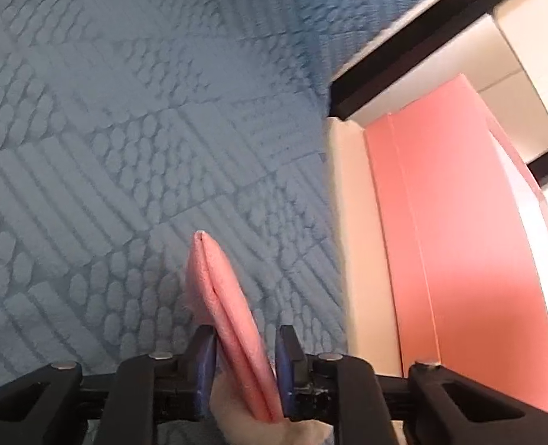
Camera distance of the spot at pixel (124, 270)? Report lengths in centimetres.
21.0cm.
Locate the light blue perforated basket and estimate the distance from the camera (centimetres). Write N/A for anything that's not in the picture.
N/A
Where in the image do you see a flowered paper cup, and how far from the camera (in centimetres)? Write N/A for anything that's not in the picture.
N/A
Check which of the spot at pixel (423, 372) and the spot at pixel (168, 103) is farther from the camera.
The spot at pixel (168, 103).
